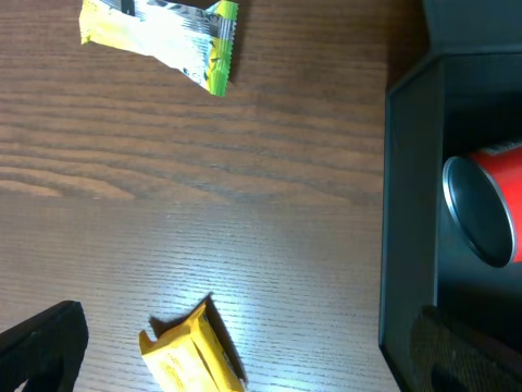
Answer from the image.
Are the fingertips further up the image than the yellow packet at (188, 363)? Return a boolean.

True.

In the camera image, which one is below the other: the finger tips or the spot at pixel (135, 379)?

The spot at pixel (135, 379) appears below the finger tips in the camera image.

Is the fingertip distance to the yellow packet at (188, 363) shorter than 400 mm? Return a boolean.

True

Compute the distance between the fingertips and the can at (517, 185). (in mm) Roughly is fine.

I'd put it at 161 mm.

